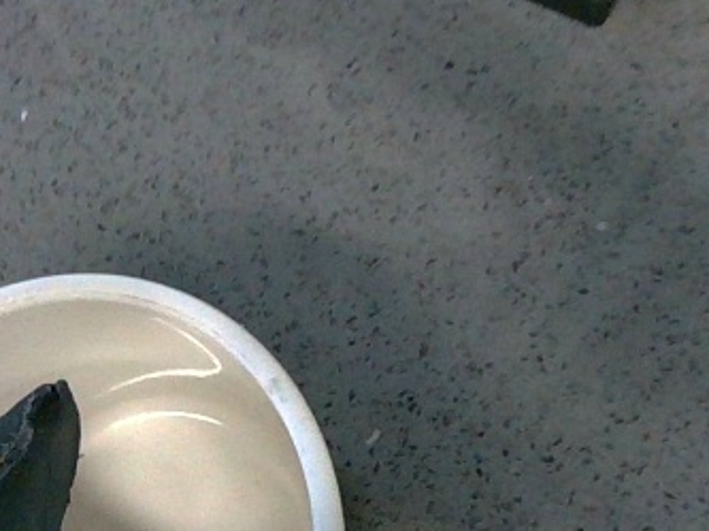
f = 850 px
<question>How far is the cup at (x=177, y=497) from where the fingertips are?</question>
<answer>about 14.5 cm</answer>
